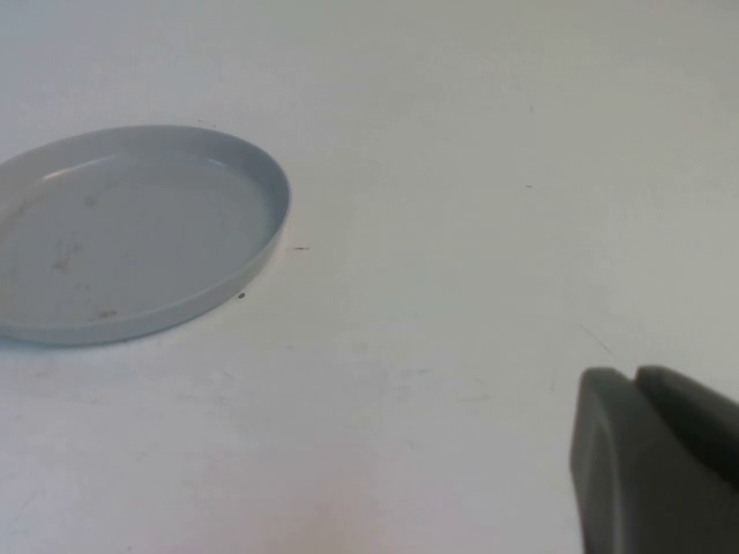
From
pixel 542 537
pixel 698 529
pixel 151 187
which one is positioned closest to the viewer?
pixel 698 529

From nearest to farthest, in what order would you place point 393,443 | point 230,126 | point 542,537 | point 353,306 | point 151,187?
point 542,537, point 393,443, point 353,306, point 151,187, point 230,126

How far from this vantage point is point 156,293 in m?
0.348

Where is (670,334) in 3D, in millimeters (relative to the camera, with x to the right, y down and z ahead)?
(136, 19, 316)

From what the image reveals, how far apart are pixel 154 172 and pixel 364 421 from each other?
0.770 ft

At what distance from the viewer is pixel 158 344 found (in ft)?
1.062

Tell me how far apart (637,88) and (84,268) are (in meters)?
0.389

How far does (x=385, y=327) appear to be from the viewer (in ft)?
1.071

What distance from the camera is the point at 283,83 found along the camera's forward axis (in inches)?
21.01

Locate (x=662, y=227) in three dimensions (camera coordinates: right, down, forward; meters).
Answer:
(0.157, -0.034, 0.377)

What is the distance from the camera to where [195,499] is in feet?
0.854

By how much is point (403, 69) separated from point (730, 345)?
33.2 centimetres

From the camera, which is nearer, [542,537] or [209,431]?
[542,537]

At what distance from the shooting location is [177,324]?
0.333 m

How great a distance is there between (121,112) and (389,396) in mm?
329

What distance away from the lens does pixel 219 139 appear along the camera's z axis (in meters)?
0.436

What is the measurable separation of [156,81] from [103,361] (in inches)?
11.89

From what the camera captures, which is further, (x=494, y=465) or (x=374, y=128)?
(x=374, y=128)

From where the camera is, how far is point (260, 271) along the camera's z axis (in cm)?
36.0

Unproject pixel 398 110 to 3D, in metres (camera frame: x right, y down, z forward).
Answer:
(0.022, -0.128, 0.493)

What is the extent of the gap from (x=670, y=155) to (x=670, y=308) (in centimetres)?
14.6

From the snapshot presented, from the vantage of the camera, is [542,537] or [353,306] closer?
[542,537]

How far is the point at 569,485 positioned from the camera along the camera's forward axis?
259mm
